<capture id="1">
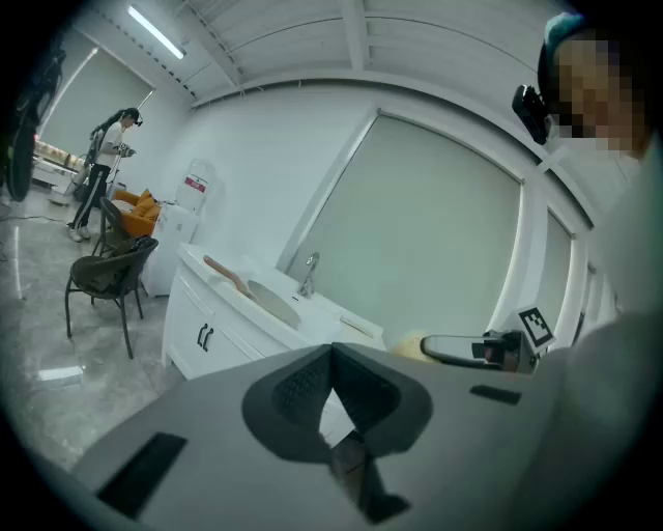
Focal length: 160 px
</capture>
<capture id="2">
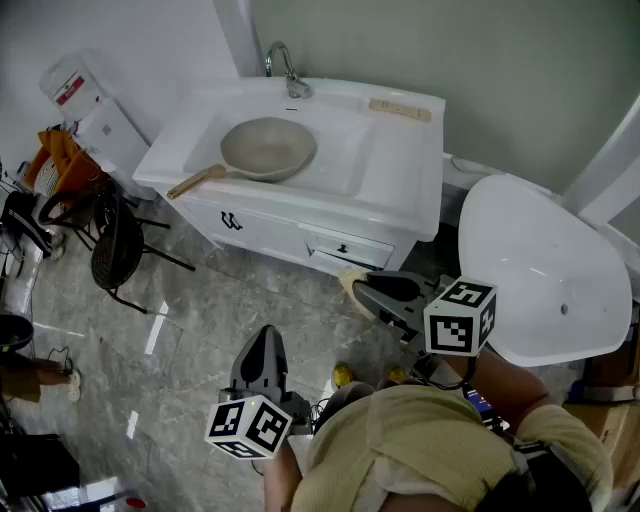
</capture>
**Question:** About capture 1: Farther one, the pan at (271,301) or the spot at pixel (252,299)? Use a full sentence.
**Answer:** Of the pan at (271,301) and the spot at pixel (252,299), the one with the larger depth is the pan at (271,301).

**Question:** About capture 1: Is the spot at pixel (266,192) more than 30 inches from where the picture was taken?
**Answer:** yes

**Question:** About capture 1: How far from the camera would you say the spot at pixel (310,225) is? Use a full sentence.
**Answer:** The range from the camera to the spot at pixel (310,225) is 45.3 inches.

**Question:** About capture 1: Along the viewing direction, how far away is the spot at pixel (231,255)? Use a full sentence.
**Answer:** In camera coordinates, the spot at pixel (231,255) has a depth of 34.0 inches.

